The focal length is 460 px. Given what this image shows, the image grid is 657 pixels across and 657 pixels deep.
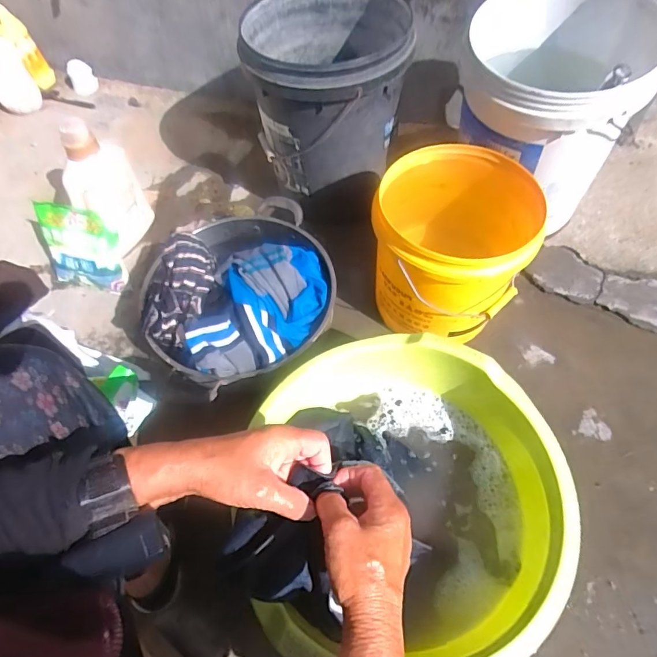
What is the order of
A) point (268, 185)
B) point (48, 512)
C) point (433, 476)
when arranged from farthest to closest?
point (268, 185), point (433, 476), point (48, 512)

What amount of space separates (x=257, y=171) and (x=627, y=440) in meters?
1.05

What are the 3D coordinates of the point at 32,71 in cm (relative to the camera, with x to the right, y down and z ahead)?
(-87.0, -75.6, 135.8)

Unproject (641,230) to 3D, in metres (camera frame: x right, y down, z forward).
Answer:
(0.673, -0.212, 0.995)

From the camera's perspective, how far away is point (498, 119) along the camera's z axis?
0.76 meters

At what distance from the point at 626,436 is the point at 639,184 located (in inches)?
23.82

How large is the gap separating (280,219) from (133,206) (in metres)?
0.38

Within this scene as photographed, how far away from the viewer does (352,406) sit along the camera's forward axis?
0.74 meters

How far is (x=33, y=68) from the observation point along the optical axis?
135.7 centimetres

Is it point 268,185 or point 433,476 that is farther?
point 268,185

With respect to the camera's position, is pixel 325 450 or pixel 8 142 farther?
pixel 8 142

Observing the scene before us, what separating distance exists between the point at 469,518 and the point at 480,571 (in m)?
0.07

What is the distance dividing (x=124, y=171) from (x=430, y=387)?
78.5 centimetres

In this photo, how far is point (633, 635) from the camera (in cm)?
63.3

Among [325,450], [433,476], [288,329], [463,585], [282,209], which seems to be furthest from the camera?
[282,209]

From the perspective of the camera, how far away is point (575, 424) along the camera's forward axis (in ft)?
2.62

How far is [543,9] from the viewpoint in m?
0.82

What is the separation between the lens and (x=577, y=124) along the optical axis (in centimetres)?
70.7

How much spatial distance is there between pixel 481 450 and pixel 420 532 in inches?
5.85

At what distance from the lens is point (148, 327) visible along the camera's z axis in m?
0.73

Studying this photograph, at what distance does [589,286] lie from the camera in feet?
3.09

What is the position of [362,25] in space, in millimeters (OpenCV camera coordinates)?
(70, -622, 947)

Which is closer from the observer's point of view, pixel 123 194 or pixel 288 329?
pixel 288 329
